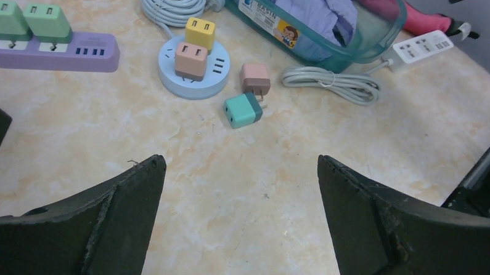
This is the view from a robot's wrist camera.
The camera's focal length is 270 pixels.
**Question:** To put a marker next to the yellow plug near (200, 28) on the side nearest the purple power strip, should it go on the right or left of the yellow plug near (200, 28) in the photo?
(1) right
(2) left
**Answer:** (2)

**Question:** If a person described the teal plug near (242, 107) as being to the left of the purple power strip here, did they make an error?
(1) yes
(2) no
**Answer:** (1)

